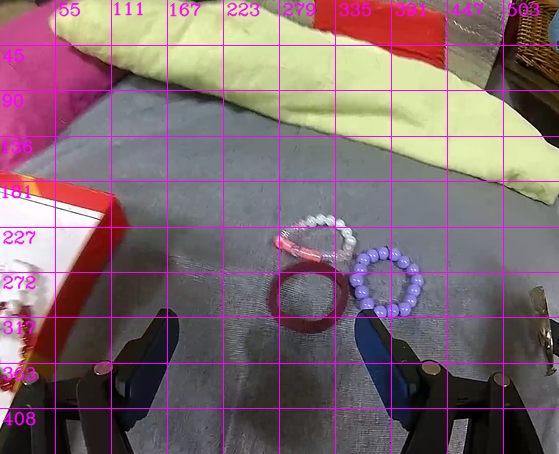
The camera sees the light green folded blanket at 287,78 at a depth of 27 cm.
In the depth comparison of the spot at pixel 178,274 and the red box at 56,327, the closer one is the red box at 56,327.
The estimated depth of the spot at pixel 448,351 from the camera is 14 cm.
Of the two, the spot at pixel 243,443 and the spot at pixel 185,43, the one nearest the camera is the spot at pixel 243,443.
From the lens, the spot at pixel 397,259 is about 18 cm away.
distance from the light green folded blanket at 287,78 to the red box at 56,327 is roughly 31 cm
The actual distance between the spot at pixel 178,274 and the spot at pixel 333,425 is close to 13 cm.
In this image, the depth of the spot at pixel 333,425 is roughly 11 cm.
